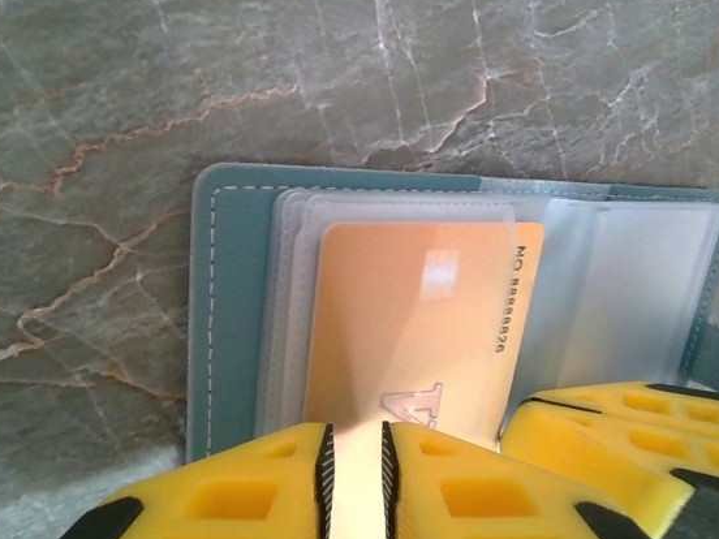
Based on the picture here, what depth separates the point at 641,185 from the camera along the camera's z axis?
138 millimetres

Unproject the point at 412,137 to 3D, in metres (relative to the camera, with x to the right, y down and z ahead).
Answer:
(0.010, -0.026, 0.100)

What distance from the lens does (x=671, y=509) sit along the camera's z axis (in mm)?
89

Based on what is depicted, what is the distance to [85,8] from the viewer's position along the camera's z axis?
69 mm

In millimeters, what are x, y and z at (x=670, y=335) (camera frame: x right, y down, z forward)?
(93, 20, 155)

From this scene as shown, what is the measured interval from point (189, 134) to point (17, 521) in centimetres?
7.3

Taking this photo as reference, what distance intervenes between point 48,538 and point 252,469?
5.0 cm

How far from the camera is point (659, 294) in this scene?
0.478ft

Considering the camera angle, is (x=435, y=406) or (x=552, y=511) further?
(x=435, y=406)

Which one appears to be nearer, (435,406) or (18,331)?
(18,331)

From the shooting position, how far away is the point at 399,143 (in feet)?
0.327

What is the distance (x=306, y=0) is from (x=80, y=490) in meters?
0.094

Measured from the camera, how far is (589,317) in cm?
13.3

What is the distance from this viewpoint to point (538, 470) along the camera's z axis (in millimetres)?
72

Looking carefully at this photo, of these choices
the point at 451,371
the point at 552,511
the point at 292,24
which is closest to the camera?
the point at 552,511

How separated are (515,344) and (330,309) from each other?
0.048 metres

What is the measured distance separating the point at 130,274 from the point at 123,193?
1.3 cm

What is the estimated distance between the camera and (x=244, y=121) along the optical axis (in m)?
0.085

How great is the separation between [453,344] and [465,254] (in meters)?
0.019

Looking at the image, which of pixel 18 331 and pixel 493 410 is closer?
pixel 18 331

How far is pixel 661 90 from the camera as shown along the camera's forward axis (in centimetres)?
13.0

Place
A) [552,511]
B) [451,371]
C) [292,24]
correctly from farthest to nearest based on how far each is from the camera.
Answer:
[451,371] > [292,24] > [552,511]

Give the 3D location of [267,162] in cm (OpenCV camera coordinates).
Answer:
(-1.6, -1.9, 8.9)
